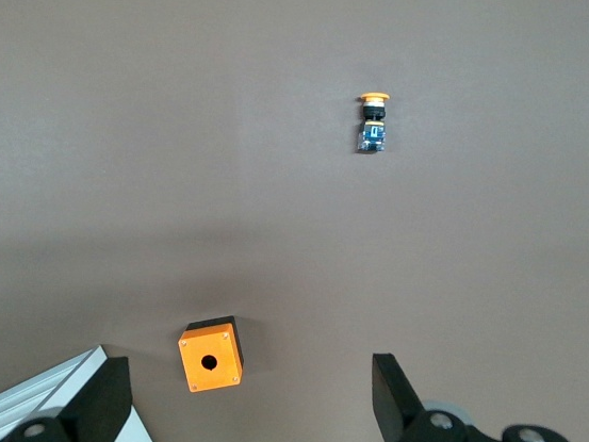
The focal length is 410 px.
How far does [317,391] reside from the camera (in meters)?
0.64

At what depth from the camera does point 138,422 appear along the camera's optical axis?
63.2cm

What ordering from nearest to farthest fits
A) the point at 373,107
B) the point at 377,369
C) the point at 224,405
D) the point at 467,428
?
the point at 467,428
the point at 377,369
the point at 373,107
the point at 224,405

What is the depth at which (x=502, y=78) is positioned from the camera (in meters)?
0.58

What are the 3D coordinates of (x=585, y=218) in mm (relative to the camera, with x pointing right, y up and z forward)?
(422, 3, 610)

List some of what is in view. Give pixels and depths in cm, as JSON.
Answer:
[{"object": "box", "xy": [211, 358], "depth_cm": 57.4}, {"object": "yellow-capped button", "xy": [371, 123], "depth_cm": 55.2}]

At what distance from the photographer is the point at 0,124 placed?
1.883 ft

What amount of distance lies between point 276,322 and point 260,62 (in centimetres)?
37.9

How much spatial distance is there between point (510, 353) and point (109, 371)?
654mm

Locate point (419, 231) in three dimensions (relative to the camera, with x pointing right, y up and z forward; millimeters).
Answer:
(181, -15, 608)

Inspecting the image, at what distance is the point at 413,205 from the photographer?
0.60 meters

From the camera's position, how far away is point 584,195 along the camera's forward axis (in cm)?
60.5

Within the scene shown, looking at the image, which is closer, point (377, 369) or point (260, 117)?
point (377, 369)

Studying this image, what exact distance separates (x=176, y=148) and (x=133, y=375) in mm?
355

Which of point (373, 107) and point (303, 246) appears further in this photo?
point (303, 246)

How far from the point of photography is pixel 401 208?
60.3 centimetres

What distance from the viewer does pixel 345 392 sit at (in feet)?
2.10

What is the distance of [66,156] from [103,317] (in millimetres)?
248
